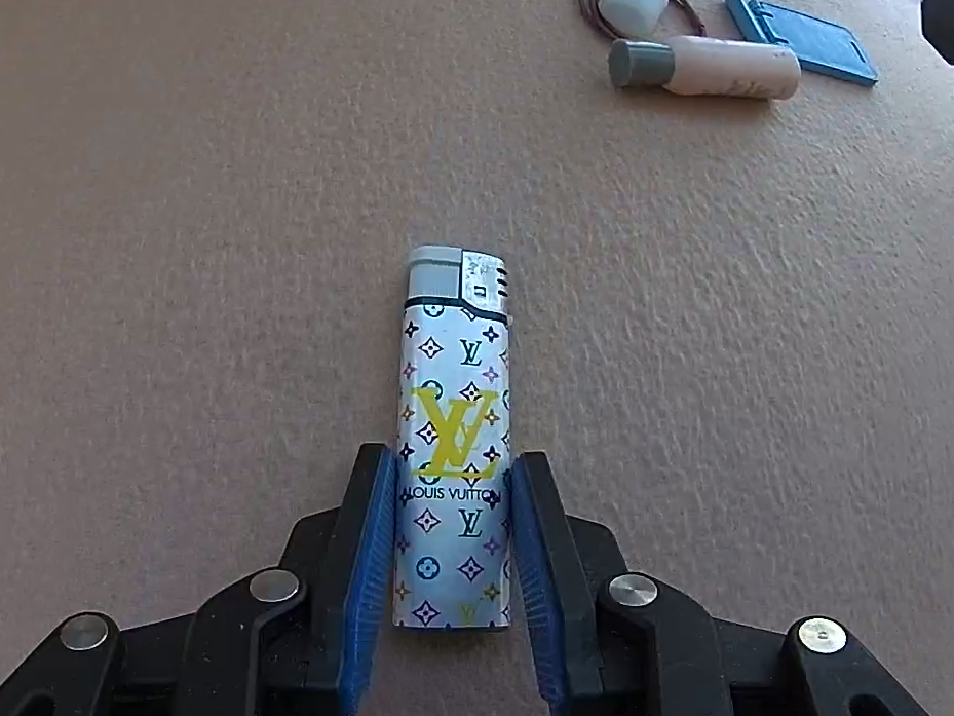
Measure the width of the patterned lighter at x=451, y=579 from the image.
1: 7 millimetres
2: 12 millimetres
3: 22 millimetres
3

